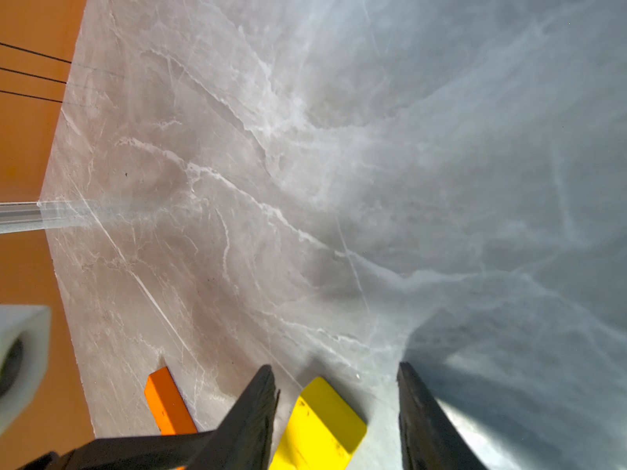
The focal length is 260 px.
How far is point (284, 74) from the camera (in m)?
0.115
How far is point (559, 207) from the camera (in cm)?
6.8
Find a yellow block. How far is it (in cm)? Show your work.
Location: (325, 431)
Endpoints: (288, 421), (356, 449)
Apparent size = √((356 - 288)² + (449 - 421)²) = 74 px
Physical size ≈ 3.2 cm
Depth = focal length × physical size / apparent size = 260 × 3.2 / 74 = 11.2 cm
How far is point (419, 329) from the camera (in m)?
0.094
